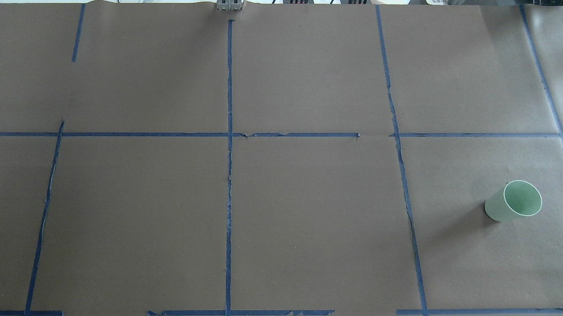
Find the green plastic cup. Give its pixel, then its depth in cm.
(521, 198), 80.0 cm
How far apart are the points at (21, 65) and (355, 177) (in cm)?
88.1
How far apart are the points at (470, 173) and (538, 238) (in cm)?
19.2
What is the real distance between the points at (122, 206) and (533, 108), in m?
1.022
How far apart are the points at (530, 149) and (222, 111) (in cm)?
74.2
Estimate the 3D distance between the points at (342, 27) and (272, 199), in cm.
53.5
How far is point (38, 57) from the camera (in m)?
0.973
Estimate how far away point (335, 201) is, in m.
0.843
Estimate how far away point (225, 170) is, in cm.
86.3
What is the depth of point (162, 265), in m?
0.788
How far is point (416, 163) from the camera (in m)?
0.873
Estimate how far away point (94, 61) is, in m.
0.966
